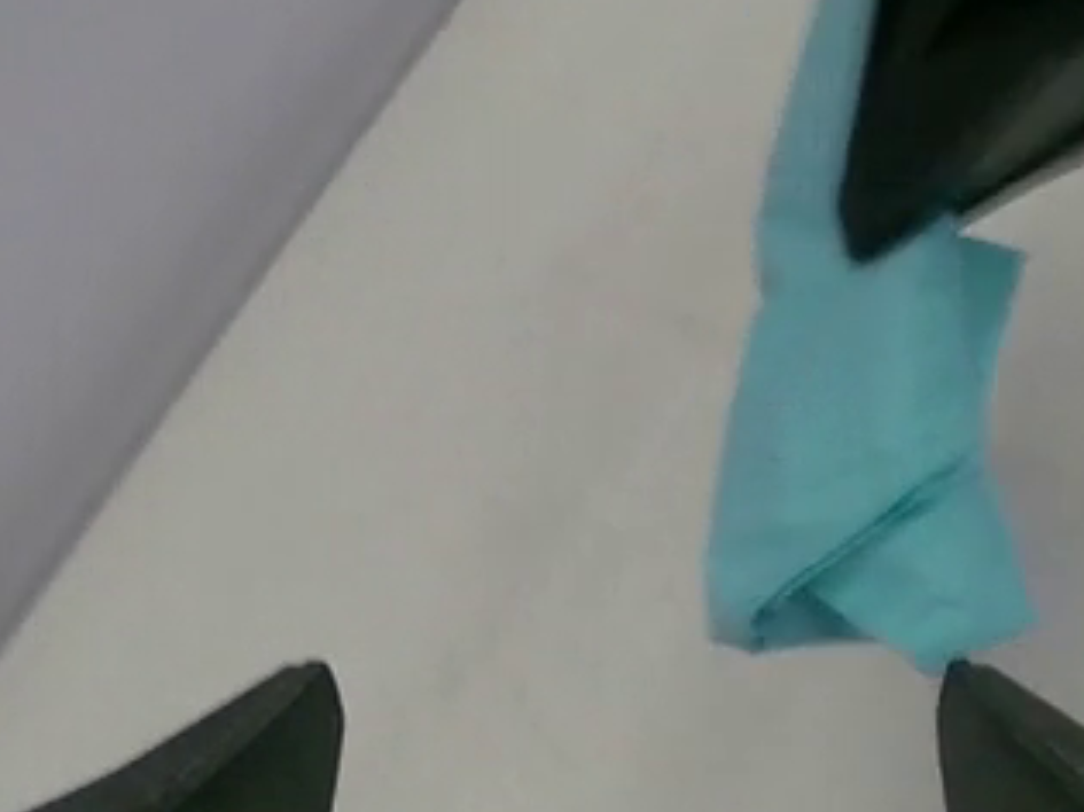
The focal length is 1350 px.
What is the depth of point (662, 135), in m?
0.642
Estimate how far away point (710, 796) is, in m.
0.500
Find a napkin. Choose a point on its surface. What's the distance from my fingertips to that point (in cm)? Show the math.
Where the fingertips would meet: pixel (631, 689), depth ≈ 14.9 cm
Napkin: pixel (862, 431), depth ≈ 23.1 cm
Forward = object depth − fingertip depth = 23.1 − 14.9 = 8.2 cm
Right of the fingertips ≈ 3.8 cm
Down from the fingertips ≈ -3.5 cm
Total distance = √(forward² + right² + down²) = √(8.2² + 3.8² + (-3.5)²) = 9.7 cm
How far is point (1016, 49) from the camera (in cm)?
19.0
